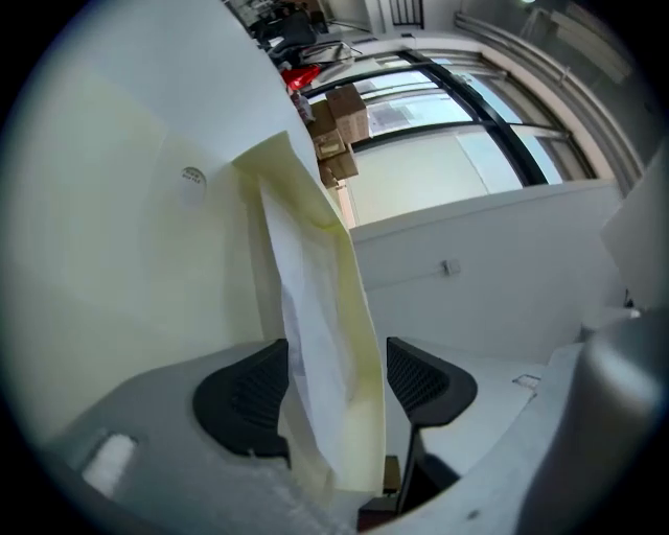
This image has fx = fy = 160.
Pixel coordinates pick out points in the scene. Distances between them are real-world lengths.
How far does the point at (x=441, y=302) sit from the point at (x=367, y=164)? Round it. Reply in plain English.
The estimated distance from the point at (x=441, y=302) to the point at (x=367, y=164) is 1.31 metres.
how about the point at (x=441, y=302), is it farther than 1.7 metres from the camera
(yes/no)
no
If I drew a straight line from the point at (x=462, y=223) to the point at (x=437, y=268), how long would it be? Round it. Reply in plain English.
From the point at (x=462, y=223) to the point at (x=437, y=268) it is 0.32 metres.
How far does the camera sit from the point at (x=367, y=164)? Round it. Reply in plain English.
In camera coordinates, the point at (x=367, y=164) has a depth of 1.32 metres.
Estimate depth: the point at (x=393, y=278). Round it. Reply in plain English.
The camera is separated from the point at (x=393, y=278) by 0.84 metres.
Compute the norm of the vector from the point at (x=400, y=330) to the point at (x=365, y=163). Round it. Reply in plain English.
The straight-line distance between the point at (x=400, y=330) and the point at (x=365, y=163) is 1.43 metres.
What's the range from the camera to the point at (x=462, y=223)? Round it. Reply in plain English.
Relative to the camera, the point at (x=462, y=223) sits at a depth of 0.76 metres.
